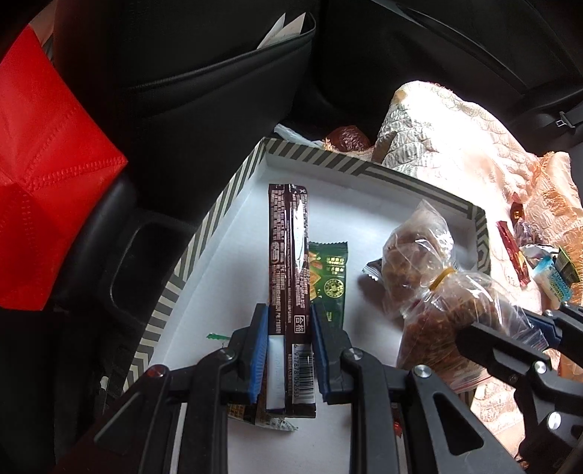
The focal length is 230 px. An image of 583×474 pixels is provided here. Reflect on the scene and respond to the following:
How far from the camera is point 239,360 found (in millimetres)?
74

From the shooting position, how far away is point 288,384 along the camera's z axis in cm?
9.1

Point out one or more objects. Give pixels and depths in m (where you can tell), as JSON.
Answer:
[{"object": "long brown snack bar", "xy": [292, 255], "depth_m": 0.128}, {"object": "red bag", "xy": [38, 151]}, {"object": "green packet", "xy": [331, 278], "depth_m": 0.158}]

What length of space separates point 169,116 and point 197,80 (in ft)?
0.117

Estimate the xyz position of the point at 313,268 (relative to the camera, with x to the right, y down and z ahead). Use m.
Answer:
(0.016, 0.022, 0.163)

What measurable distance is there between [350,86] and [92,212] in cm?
66.1

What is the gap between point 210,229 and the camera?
166 mm

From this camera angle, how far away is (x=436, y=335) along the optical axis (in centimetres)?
8.9

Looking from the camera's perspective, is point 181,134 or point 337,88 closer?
point 181,134

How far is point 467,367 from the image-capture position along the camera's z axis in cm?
7.7

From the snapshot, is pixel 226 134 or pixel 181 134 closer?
pixel 181 134

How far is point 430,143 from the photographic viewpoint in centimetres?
23.8

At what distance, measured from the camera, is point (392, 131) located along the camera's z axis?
0.291m

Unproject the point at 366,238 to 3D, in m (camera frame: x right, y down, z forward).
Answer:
(0.062, 0.001, 0.183)

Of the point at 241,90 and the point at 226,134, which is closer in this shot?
the point at 241,90

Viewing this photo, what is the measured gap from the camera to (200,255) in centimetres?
16.1

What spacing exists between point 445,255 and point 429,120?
0.296 m

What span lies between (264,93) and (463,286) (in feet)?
0.942
